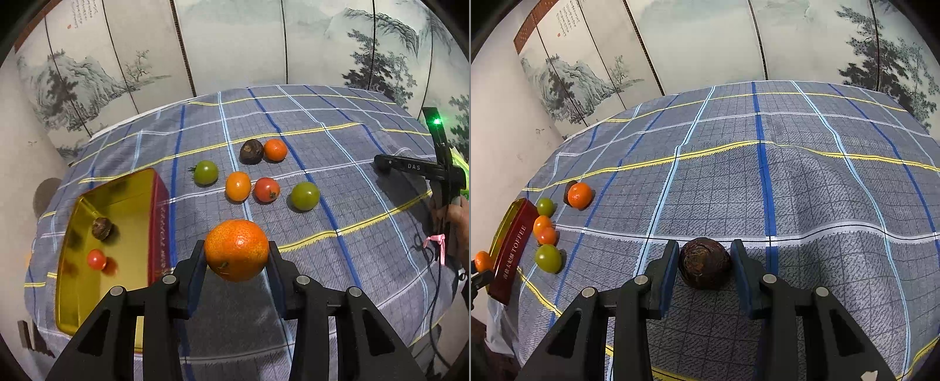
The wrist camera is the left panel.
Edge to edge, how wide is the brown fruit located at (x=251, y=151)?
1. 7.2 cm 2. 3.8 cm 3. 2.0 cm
2.

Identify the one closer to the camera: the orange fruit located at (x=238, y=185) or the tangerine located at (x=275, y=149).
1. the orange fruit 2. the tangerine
1.

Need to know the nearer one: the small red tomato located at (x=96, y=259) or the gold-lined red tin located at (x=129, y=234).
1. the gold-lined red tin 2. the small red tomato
2.

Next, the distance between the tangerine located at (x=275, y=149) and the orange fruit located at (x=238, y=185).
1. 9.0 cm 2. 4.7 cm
1.

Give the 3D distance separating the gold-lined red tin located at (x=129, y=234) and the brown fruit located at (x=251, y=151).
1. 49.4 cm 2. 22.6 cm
2.

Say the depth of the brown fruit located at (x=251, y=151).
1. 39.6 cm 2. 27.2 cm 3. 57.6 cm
2.

